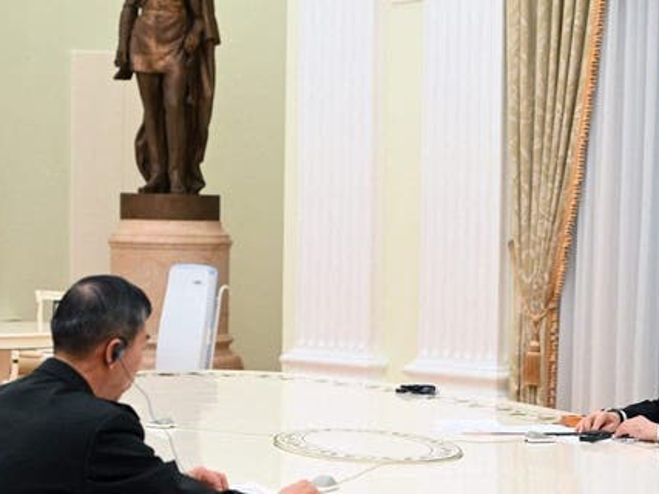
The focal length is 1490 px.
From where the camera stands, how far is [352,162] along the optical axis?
813 centimetres

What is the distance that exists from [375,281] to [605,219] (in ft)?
4.69

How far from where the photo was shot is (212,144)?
10922 millimetres

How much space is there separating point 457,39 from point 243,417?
11.4ft

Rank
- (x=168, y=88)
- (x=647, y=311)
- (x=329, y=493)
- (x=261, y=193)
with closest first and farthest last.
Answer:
(x=329, y=493) → (x=647, y=311) → (x=168, y=88) → (x=261, y=193)

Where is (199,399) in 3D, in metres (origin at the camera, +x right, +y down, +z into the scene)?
(-0.46, 0.54, 5.32)

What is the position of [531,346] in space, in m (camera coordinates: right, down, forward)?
(1.02, 0.50, 7.50)

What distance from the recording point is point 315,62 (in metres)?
8.28

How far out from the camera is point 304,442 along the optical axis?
435cm

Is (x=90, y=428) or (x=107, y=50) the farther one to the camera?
(x=107, y=50)

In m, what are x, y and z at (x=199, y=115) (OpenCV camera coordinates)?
(-0.78, -0.79, 8.91)

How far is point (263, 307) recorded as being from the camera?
1088cm

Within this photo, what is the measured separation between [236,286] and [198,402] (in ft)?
18.6

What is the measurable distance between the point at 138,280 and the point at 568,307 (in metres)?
2.75

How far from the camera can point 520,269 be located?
7.55 metres

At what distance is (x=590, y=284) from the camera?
7.40 metres

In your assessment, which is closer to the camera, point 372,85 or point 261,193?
point 372,85

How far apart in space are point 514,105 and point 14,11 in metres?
4.94

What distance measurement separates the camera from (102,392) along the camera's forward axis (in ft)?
9.77

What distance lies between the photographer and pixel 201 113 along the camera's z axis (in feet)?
29.2

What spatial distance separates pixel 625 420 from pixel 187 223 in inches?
190

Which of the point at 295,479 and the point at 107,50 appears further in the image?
the point at 107,50

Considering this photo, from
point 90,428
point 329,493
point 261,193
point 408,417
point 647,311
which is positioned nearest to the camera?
point 90,428
